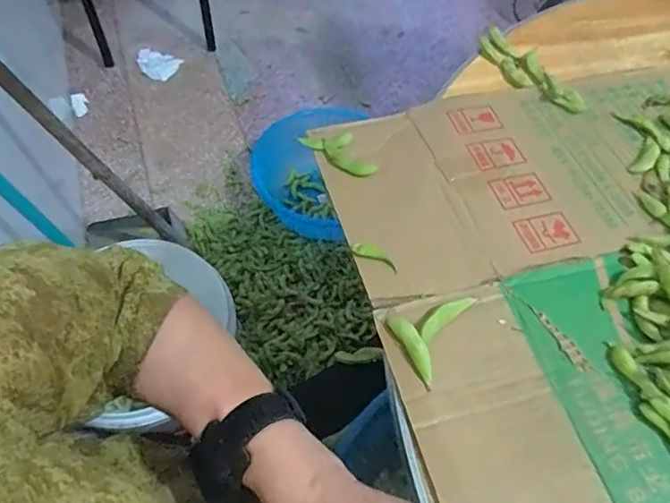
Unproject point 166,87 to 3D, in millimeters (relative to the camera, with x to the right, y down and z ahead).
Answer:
(-585, -572, 1793)

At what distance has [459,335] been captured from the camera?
16.30 inches

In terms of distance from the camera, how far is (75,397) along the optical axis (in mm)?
290

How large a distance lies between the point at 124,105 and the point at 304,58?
0.630 meters

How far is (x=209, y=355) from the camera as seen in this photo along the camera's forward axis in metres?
0.325

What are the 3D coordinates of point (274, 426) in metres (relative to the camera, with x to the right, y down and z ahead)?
(-0.035, 0.100, 0.293)

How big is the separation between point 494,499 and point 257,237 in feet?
3.513

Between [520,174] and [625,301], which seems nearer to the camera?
[625,301]

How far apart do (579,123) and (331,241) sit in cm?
83.0

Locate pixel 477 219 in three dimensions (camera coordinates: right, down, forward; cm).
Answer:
(13.5, -3.0, 48.8)

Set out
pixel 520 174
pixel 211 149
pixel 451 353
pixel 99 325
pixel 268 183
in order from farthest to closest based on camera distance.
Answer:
pixel 211 149 > pixel 268 183 > pixel 520 174 > pixel 451 353 > pixel 99 325

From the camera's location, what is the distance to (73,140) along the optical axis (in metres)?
0.986

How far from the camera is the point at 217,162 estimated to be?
1.567 m

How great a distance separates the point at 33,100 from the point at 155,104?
81.6 cm

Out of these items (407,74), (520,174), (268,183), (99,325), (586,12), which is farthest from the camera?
(407,74)

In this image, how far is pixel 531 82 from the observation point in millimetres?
601

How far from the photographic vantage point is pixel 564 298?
441 millimetres

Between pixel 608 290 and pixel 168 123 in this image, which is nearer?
pixel 608 290

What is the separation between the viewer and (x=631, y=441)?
378 mm

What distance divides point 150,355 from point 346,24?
1869 mm

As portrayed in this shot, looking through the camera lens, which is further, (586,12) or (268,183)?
(268,183)

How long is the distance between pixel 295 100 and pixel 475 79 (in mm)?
1194

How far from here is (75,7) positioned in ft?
7.303
